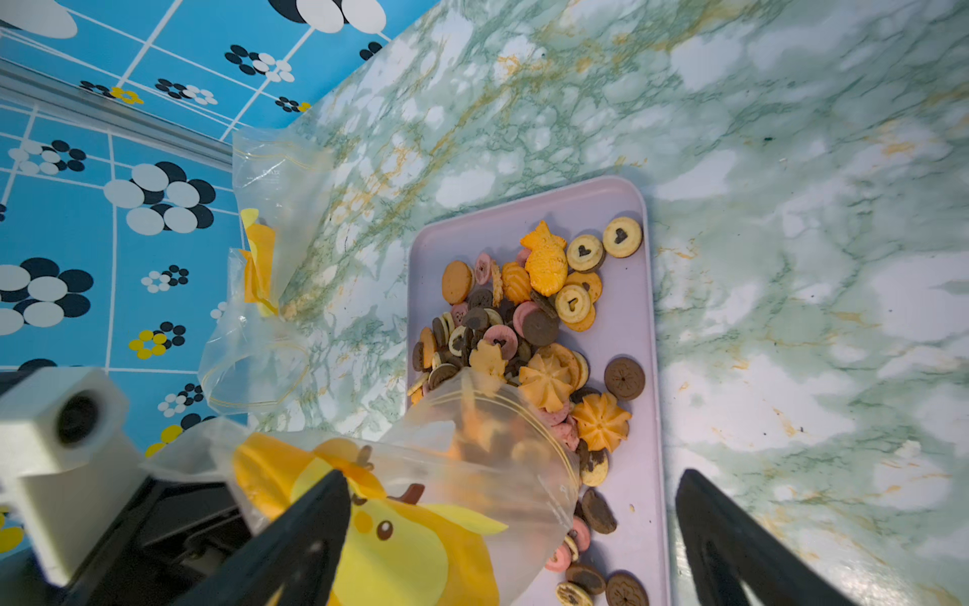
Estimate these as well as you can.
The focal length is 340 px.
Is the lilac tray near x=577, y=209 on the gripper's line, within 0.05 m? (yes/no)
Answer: No.
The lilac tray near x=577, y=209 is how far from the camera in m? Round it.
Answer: 0.30
